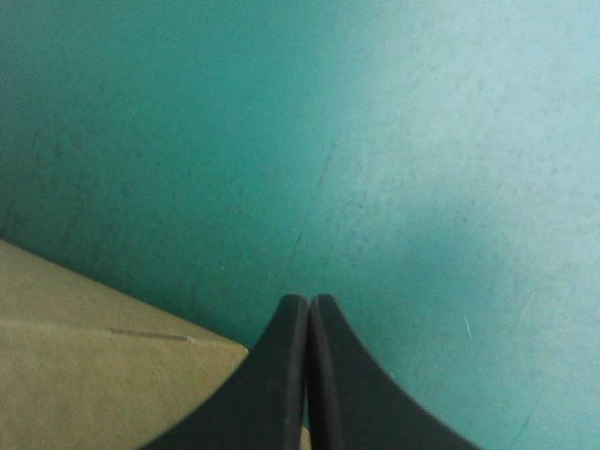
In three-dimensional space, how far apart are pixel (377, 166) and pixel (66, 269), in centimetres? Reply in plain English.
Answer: The Euclidean distance from pixel (377, 166) to pixel (66, 269) measures 20.7 cm.
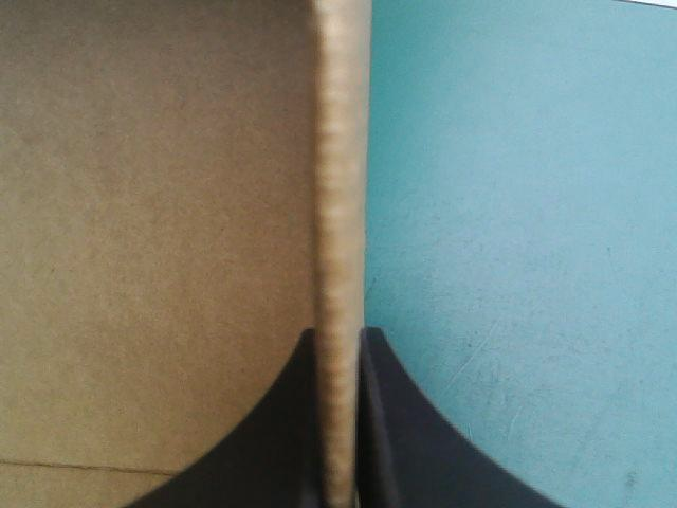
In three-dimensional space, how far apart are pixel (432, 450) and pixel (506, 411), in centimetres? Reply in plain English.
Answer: The Euclidean distance from pixel (432, 450) to pixel (506, 411) measures 29.9 cm.
